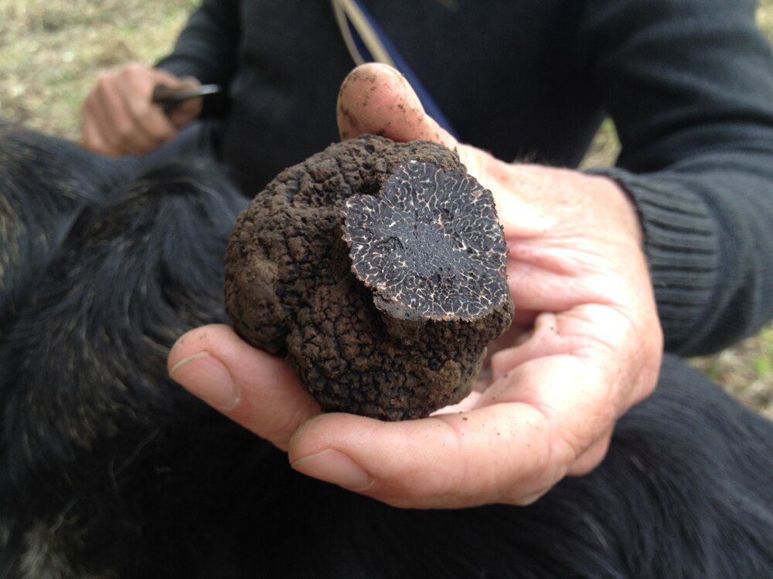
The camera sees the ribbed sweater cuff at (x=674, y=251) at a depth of 12 in.
